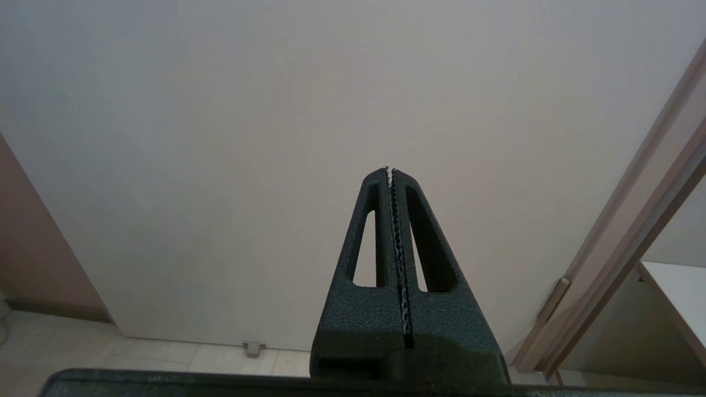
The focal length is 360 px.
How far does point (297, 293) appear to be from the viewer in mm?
701

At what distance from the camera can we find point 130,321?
0.832m

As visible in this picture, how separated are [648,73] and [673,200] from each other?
0.215 metres

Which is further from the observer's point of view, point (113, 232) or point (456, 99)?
point (113, 232)

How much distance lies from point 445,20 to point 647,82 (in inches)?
9.90

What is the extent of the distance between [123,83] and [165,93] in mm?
56

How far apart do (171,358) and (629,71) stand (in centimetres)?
100.9

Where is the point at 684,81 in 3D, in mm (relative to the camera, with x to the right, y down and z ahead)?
(379, -137, 404)

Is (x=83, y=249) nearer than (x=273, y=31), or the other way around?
(x=273, y=31)

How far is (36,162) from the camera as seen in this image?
55.9 centimetres

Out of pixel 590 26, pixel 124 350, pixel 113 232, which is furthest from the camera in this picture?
pixel 124 350

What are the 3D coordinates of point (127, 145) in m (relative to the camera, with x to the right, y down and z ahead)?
(-0.341, -0.082, 0.527)

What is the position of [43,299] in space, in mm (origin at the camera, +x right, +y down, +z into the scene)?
(-798, 253, 899)

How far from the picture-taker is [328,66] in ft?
1.434

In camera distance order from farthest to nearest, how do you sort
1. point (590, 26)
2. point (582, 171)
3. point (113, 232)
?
point (113, 232) > point (582, 171) > point (590, 26)

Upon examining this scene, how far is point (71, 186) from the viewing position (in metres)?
0.584

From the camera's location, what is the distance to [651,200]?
516 millimetres

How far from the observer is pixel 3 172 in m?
0.640

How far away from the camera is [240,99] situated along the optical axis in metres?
0.470

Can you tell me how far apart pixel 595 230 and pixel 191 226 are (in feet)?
2.192

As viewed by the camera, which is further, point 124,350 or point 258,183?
point 124,350

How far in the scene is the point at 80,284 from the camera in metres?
0.843

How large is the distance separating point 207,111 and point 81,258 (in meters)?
0.469
